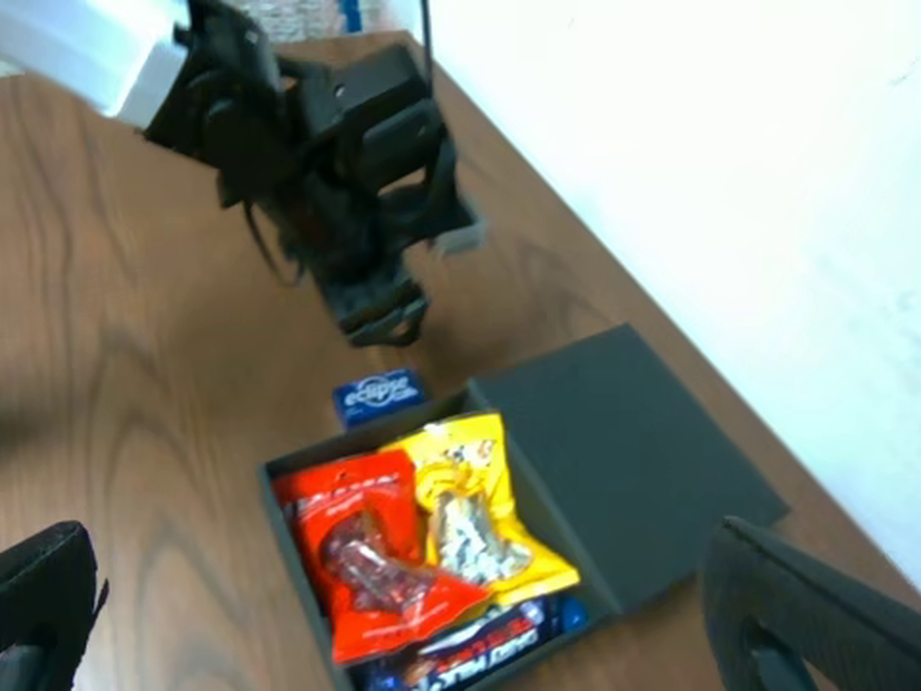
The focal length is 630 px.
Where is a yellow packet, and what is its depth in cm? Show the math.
Location: (484, 548)
Edges: (433, 425), (519, 600)
Span in pixels = √((519 − 433)² + (600 − 425)²) = 195 px
Actual span ≈ 14.5 cm
Distance = focal length × actual span ÷ span in pixels = 630 × 14.5 ÷ 195 = 46.8 cm
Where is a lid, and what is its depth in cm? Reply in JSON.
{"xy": [643, 471], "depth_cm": 48.1}
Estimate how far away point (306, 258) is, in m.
0.42
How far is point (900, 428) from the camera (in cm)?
54.3
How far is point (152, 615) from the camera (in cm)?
45.5
